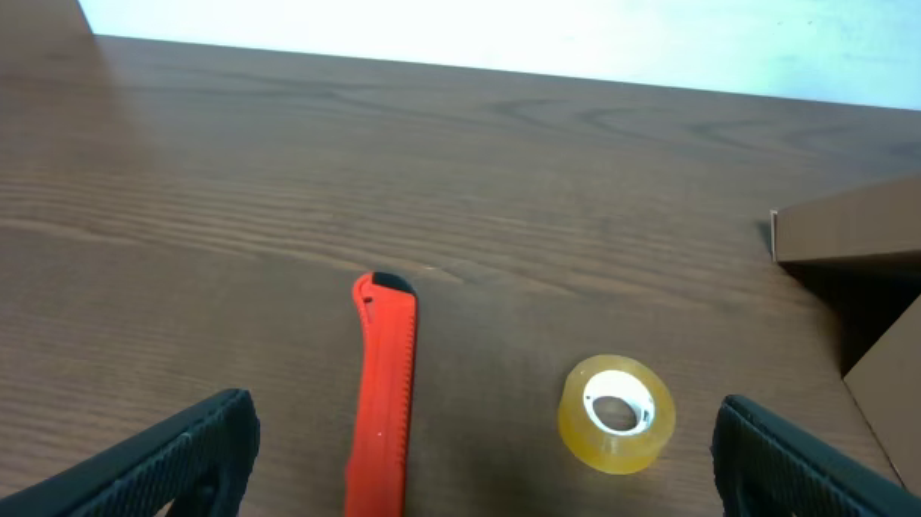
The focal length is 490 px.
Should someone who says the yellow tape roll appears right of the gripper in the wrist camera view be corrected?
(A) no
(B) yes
A
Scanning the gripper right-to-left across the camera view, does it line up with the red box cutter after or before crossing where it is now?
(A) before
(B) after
B
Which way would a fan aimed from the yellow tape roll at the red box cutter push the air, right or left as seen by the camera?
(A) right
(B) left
B
